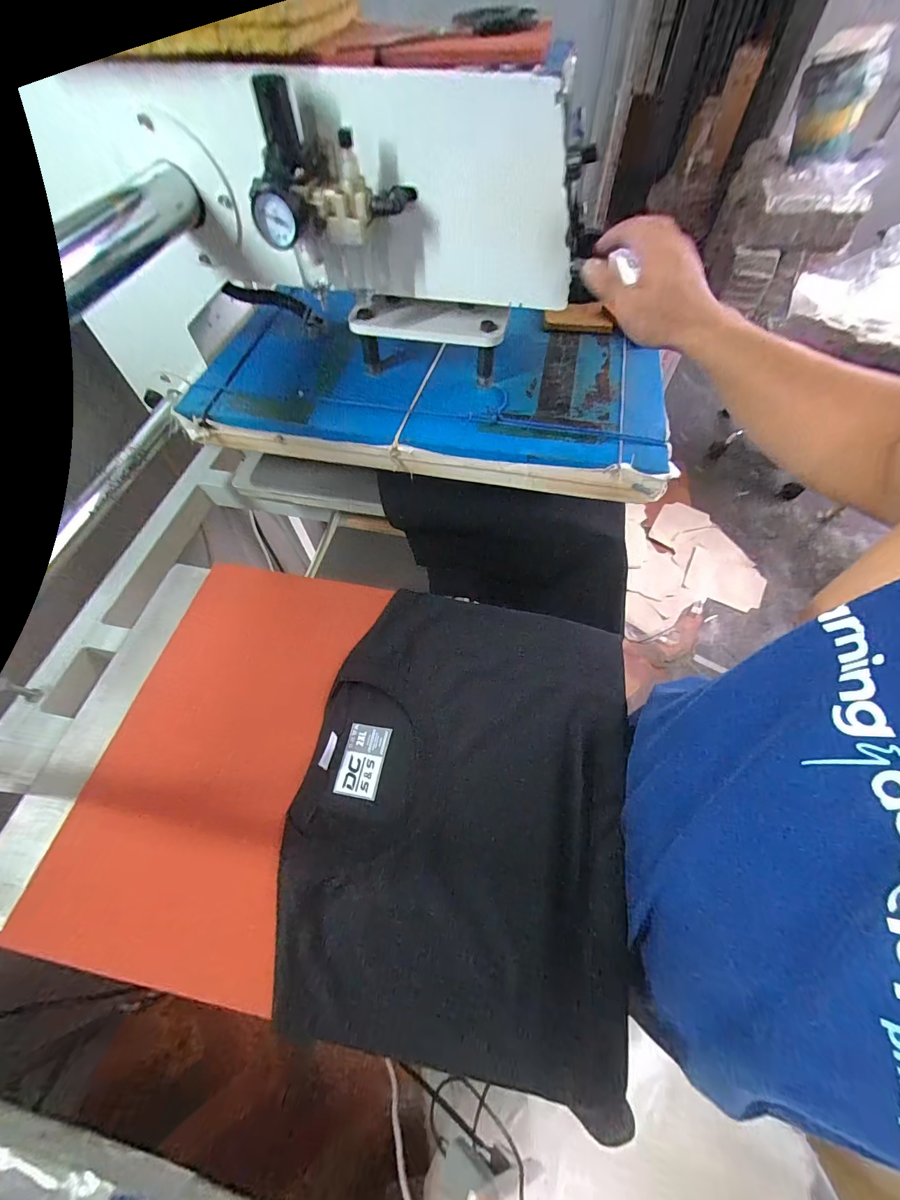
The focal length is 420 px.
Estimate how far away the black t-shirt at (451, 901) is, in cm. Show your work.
Edge pixels: (455, 599), (455, 1077)
True span: about 46.9 cm
Span in pixels = 1077 - 599 = 478 px
Depth = focal length * true span / span in pixels = 420 * 46.9 / 478 = 41.2 cm
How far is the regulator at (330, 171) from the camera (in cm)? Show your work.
Edge pixels: (280, 74), (280, 251)
True span: about 15.4 cm
Span in pixels = 251 - 74 = 177 px
Depth = focal length * true span / span in pixels = 420 * 15.4 / 177 = 36.5 cm
